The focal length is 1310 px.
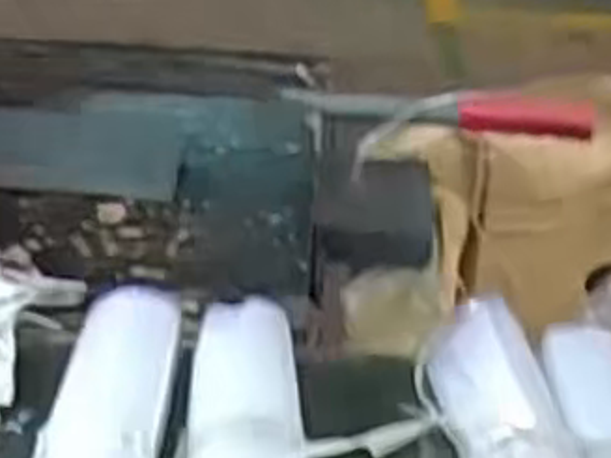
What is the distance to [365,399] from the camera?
0.846 metres

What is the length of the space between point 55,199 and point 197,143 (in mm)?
139

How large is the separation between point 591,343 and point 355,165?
370 mm

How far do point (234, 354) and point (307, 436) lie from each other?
73mm

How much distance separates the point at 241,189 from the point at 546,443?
41.1cm

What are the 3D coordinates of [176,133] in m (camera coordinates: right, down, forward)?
(-0.111, -0.082, 1.125)

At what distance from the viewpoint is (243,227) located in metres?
1.026

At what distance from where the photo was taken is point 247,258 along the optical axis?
1.001 meters

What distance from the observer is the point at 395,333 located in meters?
1.119

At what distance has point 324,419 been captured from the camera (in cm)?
82.6

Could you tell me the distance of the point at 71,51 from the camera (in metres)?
1.458

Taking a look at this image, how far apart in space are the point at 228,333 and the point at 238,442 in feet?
0.300

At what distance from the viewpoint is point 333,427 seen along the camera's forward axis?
0.821 meters

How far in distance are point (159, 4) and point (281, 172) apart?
149.2cm

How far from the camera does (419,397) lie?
2.730 feet

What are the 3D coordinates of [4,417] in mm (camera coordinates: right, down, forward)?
(-192, 120, 822)

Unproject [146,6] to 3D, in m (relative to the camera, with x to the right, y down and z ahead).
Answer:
(-0.307, -0.427, 2.531)

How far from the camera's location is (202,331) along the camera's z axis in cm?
84.0
